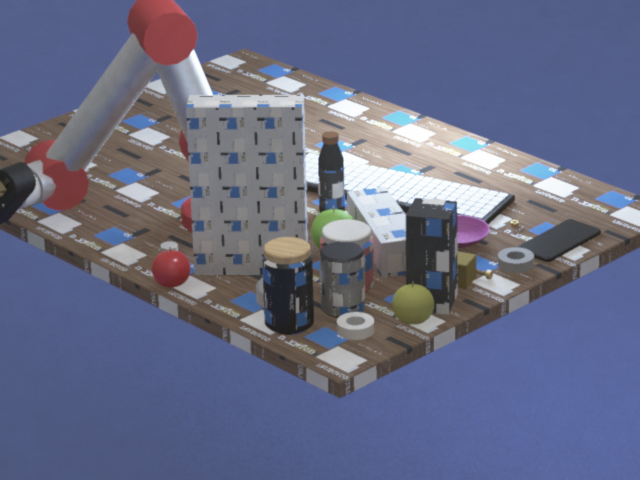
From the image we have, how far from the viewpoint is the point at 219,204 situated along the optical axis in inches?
157.90

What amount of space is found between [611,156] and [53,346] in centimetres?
182.3

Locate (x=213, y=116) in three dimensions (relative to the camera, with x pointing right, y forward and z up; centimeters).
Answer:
(-17.8, 394.0, 20.6)

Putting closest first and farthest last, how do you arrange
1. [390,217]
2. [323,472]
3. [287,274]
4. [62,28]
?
[287,274]
[390,217]
[323,472]
[62,28]

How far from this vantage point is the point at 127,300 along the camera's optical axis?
5.993 m

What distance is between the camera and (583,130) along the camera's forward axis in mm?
6892

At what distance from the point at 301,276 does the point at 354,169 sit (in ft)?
2.060

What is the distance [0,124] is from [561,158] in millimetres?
1671

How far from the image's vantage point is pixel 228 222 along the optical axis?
4.025 meters

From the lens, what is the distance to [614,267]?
19.998ft

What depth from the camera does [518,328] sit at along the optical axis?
5.810 metres

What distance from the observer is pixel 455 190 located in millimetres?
4325

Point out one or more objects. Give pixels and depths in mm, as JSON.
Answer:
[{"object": "box", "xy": [382, 228], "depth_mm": 4068}]

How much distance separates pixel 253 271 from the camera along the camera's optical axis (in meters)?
4.064

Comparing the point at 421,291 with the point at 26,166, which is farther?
the point at 26,166

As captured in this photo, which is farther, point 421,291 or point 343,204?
point 343,204

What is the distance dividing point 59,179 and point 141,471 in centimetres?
120.6

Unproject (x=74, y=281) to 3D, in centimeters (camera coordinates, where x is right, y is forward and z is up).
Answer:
(-63.3, 609.5, -10.7)
